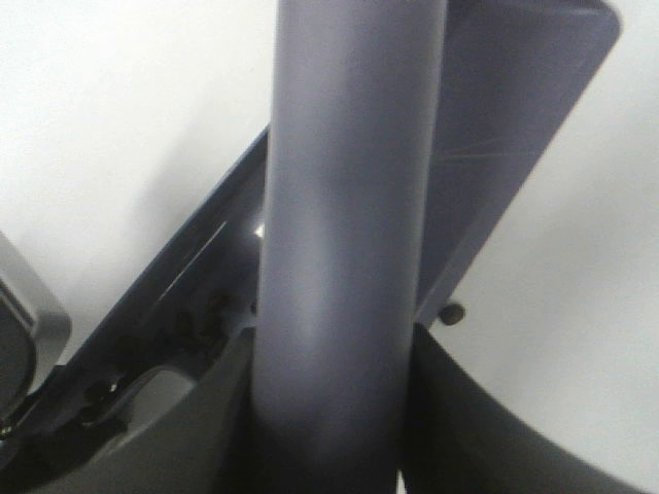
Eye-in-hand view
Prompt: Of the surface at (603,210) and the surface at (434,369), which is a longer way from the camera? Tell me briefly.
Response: Probably the surface at (603,210).

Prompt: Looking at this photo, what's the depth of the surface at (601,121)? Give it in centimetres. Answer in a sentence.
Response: I'd say 21.0 cm.

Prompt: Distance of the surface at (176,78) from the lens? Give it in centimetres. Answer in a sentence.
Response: The depth is 24.3 cm.

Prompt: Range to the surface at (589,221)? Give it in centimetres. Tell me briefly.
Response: Estimated at 20.9 cm.

